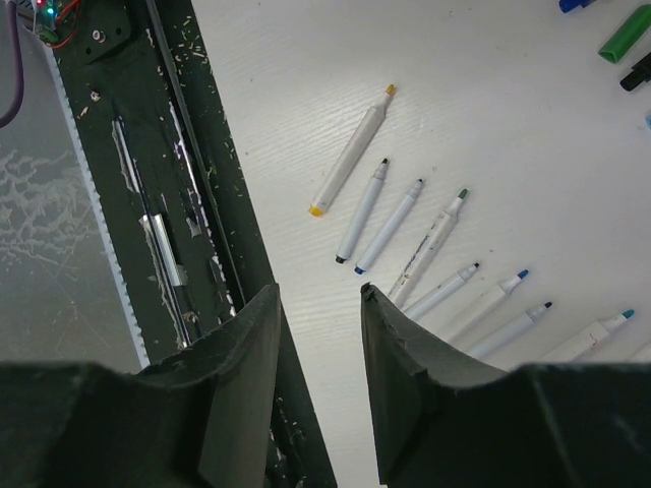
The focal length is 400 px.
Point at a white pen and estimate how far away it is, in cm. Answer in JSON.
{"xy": [376, 114], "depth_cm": 29.0}
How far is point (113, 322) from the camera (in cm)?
40.5
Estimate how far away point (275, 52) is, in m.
0.32
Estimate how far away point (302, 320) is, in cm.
33.4
